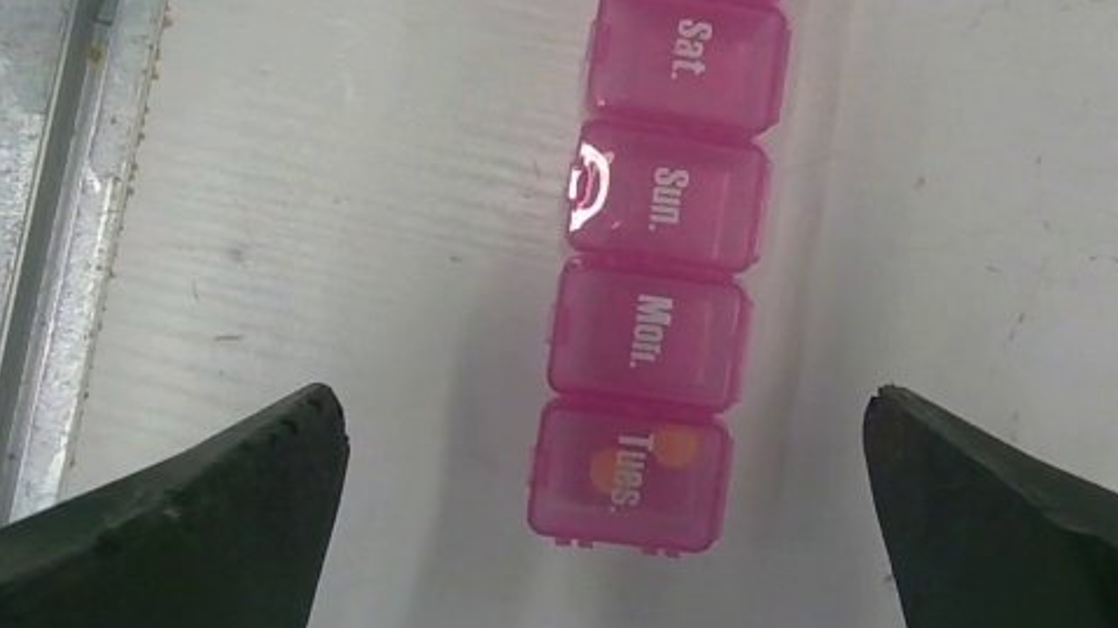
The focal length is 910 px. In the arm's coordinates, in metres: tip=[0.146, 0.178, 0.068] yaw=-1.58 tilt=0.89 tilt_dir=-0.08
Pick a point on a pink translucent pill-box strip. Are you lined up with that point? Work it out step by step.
Pink translucent pill-box strip: pixel (629, 479)
Spot straight below the gripper: (593, 391)
Error right in the image: about 0.007 m
Error up in the image: about -0.017 m
Image right, in the arm's axes = (cos(yaw), sin(yaw)) = (cos(-1.58), sin(-1.58)) = (-0.009, -1.000)
Image up, in the arm's axes = (-sin(yaw), cos(yaw)) = (1.000, -0.009)
Move = error right * image right + error up * image up = 0.007 * (-0.009, -1.000) + (-0.017) * (1.000, -0.009) = (-0.017, -0.007) m
New position = tip + move = (0.146, 0.178) + (-0.017, -0.007) = (0.129, 0.171) m
Distance to move = sqrt((-0.017)^2 + (-0.007)^2) = 0.018 m
Lined up (within 0.02 m)? 0.018 < 0.02, so yes
